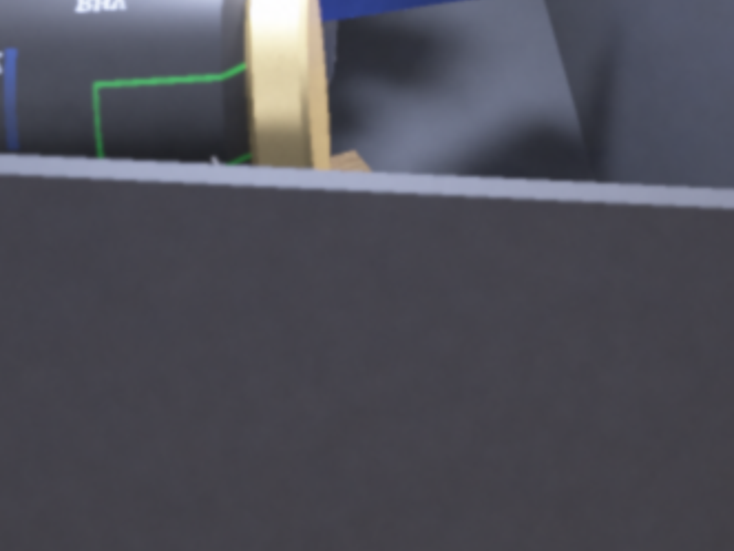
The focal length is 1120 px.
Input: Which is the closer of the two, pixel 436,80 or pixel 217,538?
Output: Pixel 217,538.
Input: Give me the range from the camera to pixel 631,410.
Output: Around 248 mm.
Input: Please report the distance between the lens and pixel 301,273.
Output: Around 218 mm.
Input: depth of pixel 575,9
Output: Around 615 mm.
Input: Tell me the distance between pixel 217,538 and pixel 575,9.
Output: Around 425 mm.
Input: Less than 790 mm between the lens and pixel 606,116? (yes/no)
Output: Yes.
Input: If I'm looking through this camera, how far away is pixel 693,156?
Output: Around 429 mm.
